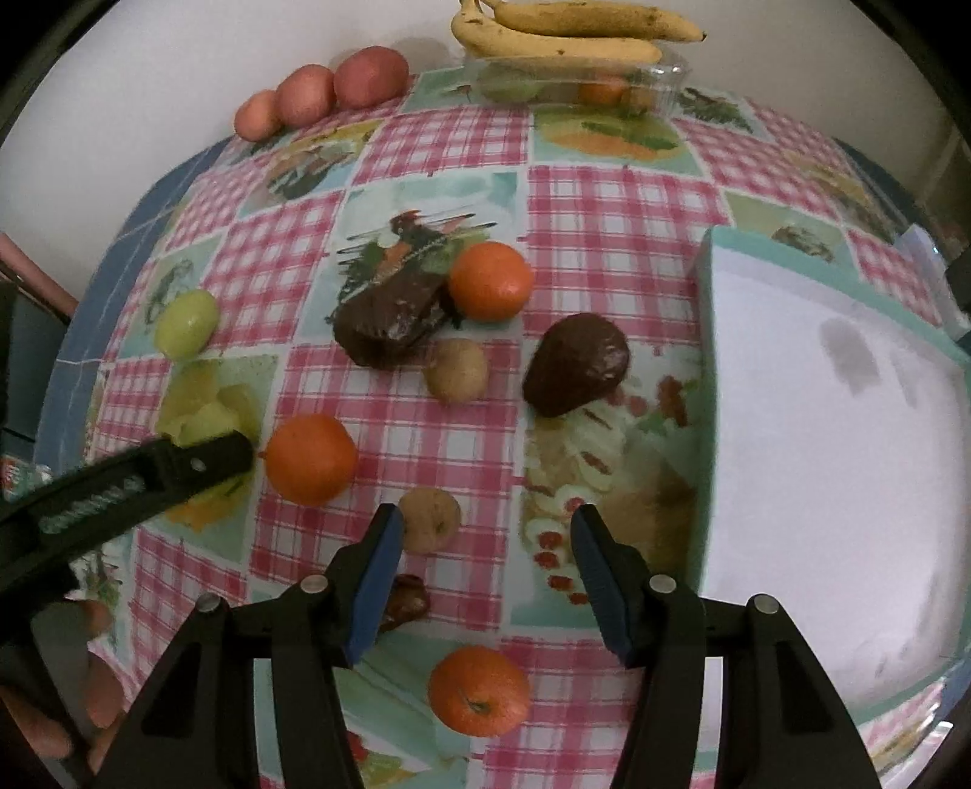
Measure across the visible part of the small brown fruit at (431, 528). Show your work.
True size ≈ 2.4 cm
Opposite edges: (426, 487), (435, 552)
Size in the image = √((435 - 426)² + (552 - 487)²) = 66 px
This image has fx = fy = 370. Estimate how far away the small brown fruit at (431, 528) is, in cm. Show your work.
Depth = focal length × true size / size in the image = 370 × 2.4 / 66 = 13.5 cm
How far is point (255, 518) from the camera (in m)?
0.154
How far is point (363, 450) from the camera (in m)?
0.157
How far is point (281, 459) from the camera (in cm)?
13.0
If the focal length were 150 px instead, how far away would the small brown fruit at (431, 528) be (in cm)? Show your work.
Depth = focal length × true size / size in the image = 150 × 2.4 / 66 = 5.5 cm
